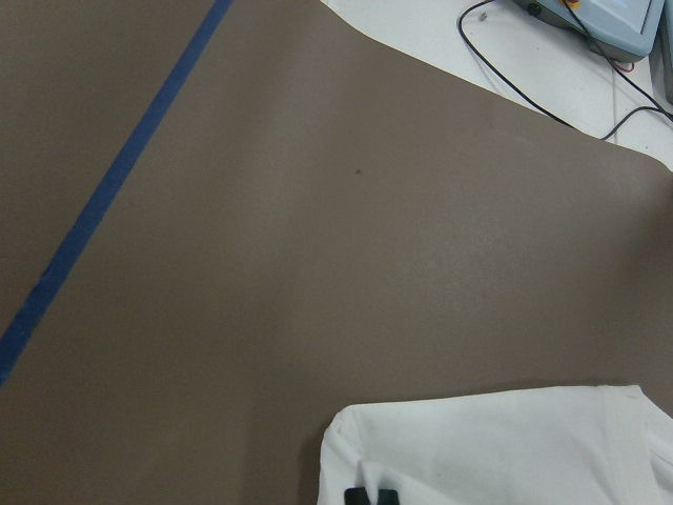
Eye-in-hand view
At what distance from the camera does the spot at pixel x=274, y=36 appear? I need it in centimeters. Approximately 32.4 cm.
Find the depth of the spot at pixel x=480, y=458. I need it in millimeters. Approximately 245 mm.
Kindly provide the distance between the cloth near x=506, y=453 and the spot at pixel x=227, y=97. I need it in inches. Approximately 9.9 in.
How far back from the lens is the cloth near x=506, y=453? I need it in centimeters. Approximately 25.0 cm.
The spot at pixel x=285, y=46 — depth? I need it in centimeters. Approximately 32.3 cm.
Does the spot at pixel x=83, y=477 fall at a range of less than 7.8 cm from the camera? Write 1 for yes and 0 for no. 0
